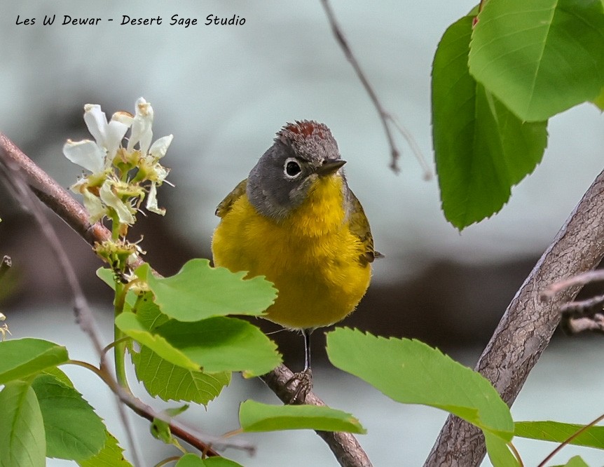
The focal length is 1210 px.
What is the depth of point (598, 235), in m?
0.45
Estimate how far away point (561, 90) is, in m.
0.33
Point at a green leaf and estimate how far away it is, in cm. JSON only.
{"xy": [476, 137], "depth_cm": 38.4}
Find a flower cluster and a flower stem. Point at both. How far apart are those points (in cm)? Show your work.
Flower cluster: pixel (119, 165), depth ≈ 32.6 cm
Flower stem: pixel (120, 338), depth ≈ 30.6 cm
Offset in the image plane ≈ 4.5 cm
Depth offset = 32.6 − 30.6 = 2.0 cm
Distance = √(offset in the image plane² + depth offset²) = √(4.5² + 2.0²) = 4.9 cm
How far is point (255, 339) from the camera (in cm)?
29.5
